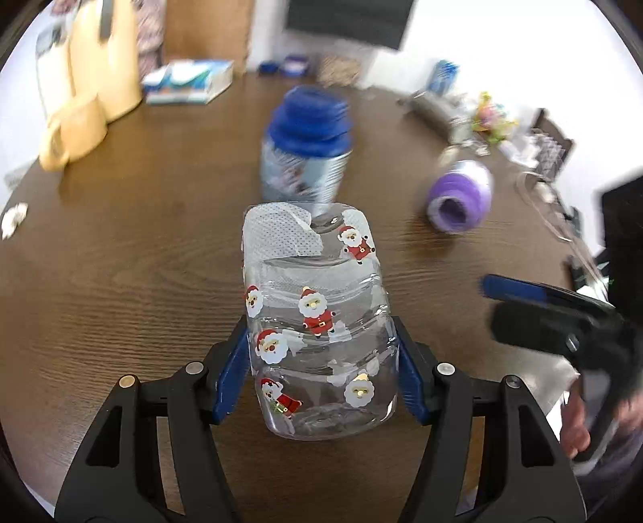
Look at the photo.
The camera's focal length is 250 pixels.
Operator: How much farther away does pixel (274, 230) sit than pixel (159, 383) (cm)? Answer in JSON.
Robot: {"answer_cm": 4.2}
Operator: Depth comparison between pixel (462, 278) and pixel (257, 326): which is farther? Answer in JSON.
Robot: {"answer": "pixel (462, 278)"}
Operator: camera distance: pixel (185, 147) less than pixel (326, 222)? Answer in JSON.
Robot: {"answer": false}
